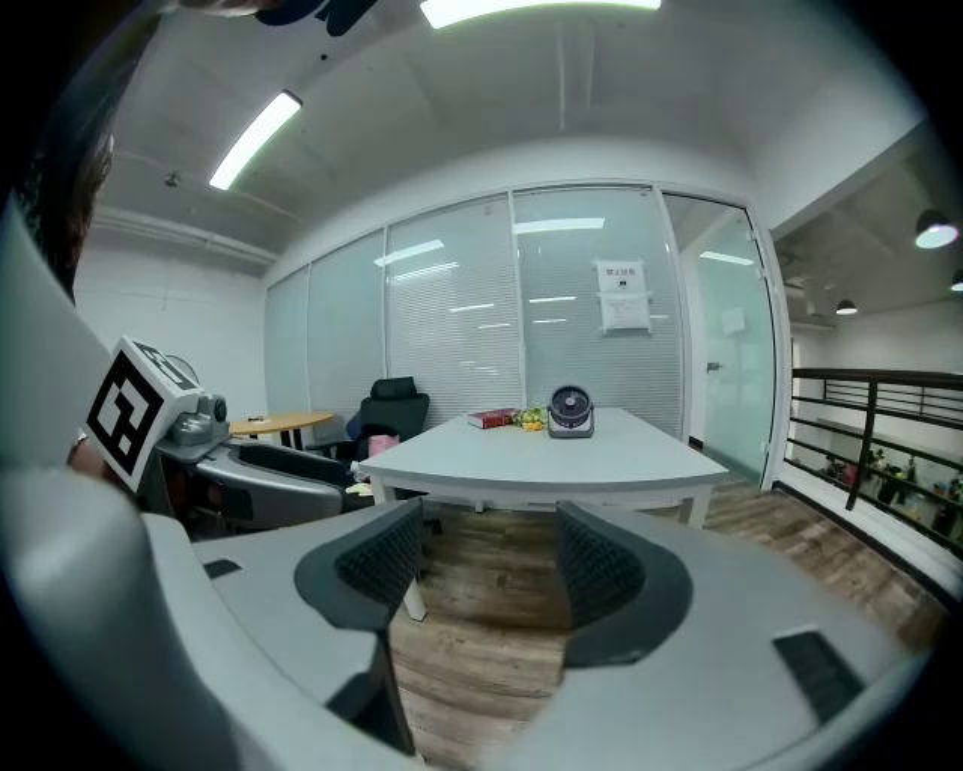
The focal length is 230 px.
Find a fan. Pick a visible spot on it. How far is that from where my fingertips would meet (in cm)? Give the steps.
Where the fingertips would meet: pixel (472, 500), depth ~ 10.7 cm
Fan: pixel (571, 411), depth ~ 79.8 cm
Forward = object depth - fingertip depth = 79.8 - 10.7 = 69.1 cm
Right of the fingertips ~ 31.5 cm
Down from the fingertips ~ 1.5 cm
Distance = sqrt(forward**2 + right**2 + down**2) = sqrt(69.1**2 + 31.5**2 + 1.5**2) = 76.0 cm
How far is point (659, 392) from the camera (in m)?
1.28
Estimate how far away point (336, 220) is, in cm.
183.8
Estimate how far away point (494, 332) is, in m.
1.53
